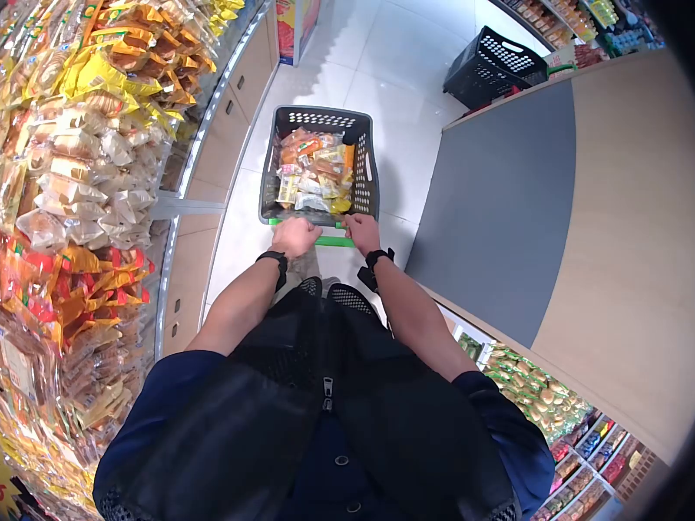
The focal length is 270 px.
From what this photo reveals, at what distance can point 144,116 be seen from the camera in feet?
1.172

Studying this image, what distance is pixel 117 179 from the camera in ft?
1.140

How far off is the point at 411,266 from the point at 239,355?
135.0 centimetres

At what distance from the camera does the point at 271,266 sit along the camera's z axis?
46.6 cm

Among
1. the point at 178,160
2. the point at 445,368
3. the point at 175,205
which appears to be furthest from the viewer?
the point at 175,205

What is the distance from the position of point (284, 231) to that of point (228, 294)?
0.850 feet

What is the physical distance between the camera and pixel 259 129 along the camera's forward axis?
4.037ft

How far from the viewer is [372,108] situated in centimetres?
135.8

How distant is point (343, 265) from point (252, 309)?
1163mm

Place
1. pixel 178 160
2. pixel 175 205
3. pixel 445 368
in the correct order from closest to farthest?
pixel 445 368 < pixel 178 160 < pixel 175 205

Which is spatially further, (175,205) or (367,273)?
(175,205)

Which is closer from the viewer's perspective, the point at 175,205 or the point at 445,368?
the point at 445,368

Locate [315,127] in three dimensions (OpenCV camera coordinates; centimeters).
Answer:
(-12.6, -56.7, 103.9)

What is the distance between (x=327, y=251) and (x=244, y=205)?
50.8cm

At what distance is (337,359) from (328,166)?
2.943 feet

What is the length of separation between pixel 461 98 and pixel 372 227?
1424 millimetres

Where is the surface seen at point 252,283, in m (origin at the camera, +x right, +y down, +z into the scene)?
(-0.142, 0.035, 0.386)

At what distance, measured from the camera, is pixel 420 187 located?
58.10 inches

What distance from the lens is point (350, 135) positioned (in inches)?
42.14

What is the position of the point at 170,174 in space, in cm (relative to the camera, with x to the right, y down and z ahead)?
(-48.0, -23.7, 58.8)

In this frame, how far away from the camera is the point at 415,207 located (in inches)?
58.40

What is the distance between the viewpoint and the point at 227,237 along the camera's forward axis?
131.2 centimetres
